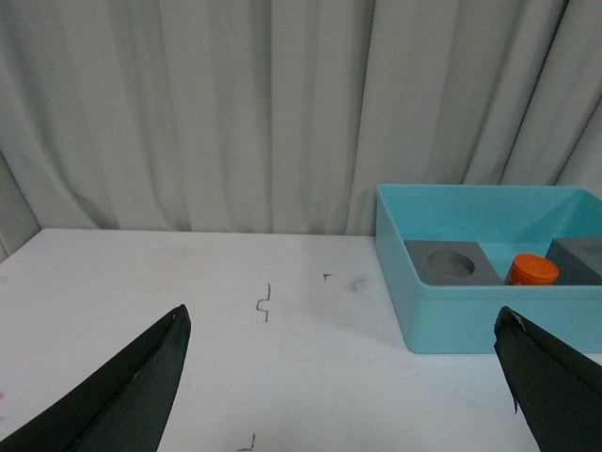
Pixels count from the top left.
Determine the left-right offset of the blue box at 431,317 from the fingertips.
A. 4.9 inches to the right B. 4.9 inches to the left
A
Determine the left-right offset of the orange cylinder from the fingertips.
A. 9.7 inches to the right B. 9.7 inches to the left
A
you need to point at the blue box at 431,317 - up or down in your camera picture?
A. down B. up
A
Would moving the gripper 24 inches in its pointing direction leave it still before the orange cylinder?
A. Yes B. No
B
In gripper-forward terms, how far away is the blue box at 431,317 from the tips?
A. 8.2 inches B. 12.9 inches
A
